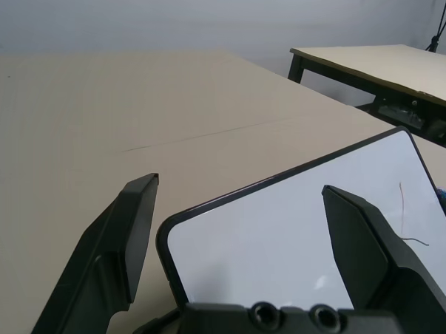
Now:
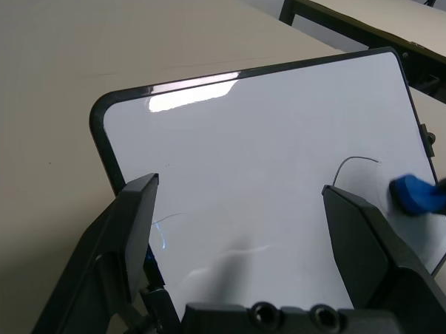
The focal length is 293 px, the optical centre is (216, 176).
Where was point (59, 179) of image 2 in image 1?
hidden
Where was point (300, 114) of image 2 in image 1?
[325, 206]
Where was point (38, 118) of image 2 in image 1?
[83, 197]
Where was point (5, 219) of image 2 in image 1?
hidden
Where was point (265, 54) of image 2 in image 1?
[280, 116]
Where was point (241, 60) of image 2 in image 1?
[259, 124]
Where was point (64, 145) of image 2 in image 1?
hidden
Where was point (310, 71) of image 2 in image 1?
[330, 165]
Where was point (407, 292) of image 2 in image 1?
on the gripper
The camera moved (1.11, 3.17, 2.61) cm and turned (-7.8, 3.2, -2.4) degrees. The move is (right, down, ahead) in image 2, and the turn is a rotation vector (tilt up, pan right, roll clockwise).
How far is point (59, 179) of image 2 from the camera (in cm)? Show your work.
Match in image 1: hidden, so can't triangulate
Depth ≈ 24.5 cm
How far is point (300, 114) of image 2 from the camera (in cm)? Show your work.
Match in image 1: (325, 206)
Lens distortion: small
With the camera's turn undone = (325, 206) rotated by (7.8, -3.2, 2.4) degrees = (306, 170)
Disparity in y = 170 - 114 = 56 px
Pixels from centre = 170 - 176 = -6 px
Depth = (focal length · move down - pixels from centre · move ahead) / disparity = (293 · 3.17 - (-6) · 2.61) / 56 = (928.81 - (-15.66)) / 56 = 944.47 / 56 = 16.9 cm
